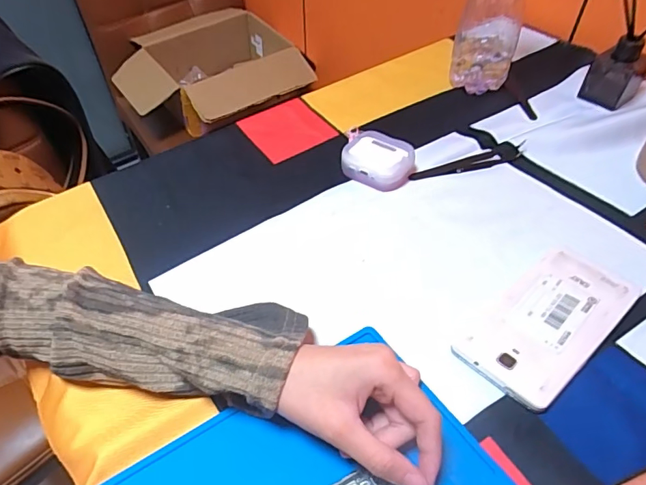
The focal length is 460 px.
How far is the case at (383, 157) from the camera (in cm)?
45.3
